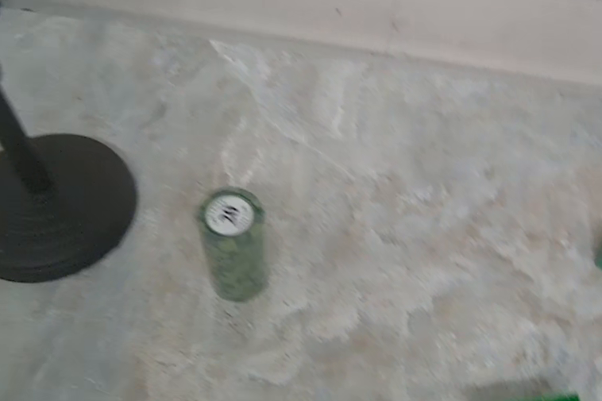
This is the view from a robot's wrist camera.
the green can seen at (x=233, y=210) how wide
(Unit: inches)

Just about 1.3 inches.

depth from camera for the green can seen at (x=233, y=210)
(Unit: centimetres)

It's 31.2 centimetres away.

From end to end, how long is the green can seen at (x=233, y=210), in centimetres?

7.0 centimetres.

